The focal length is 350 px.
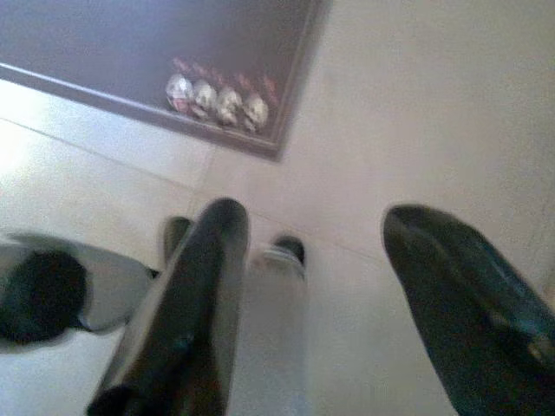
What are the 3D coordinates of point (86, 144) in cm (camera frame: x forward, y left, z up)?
(66.1, 36.0, 11.3)

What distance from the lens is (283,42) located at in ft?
2.132

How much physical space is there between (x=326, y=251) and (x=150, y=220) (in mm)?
325

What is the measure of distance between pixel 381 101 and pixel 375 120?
0.125 feet

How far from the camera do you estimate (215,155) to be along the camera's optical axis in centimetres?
64.2

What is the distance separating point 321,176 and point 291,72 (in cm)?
20.0

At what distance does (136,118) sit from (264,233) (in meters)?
0.323

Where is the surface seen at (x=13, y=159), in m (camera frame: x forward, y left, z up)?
(0.669, 0.503, 0.084)

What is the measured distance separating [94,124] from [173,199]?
0.211 m

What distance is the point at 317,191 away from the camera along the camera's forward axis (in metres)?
0.631

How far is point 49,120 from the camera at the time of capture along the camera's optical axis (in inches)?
26.29

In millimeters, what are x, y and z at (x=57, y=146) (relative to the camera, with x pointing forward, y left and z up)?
(664, 417, 110)

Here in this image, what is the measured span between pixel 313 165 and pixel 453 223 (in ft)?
1.844

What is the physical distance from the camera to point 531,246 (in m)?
0.609

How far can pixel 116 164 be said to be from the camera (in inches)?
25.77

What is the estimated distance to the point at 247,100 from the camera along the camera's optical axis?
648 mm

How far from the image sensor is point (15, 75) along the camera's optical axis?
679 millimetres

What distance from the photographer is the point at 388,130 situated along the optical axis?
0.630 m
